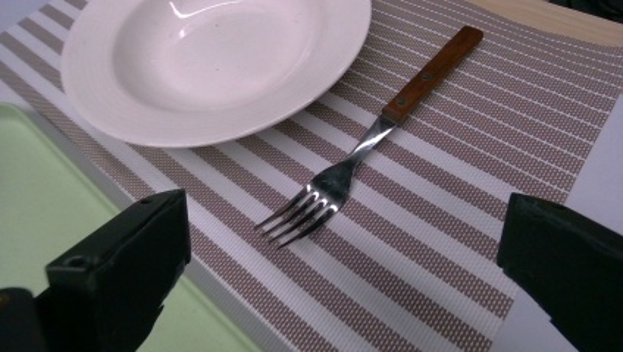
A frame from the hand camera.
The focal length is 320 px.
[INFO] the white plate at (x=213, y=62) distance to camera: 23.9 centimeters.
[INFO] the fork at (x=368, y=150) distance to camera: 19.6 centimeters.
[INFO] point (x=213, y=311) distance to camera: 16.1 centimeters.
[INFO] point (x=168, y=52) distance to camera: 24.8 centimeters.
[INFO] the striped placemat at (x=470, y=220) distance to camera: 17.2 centimeters.
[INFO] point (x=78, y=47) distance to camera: 22.0 centimeters.
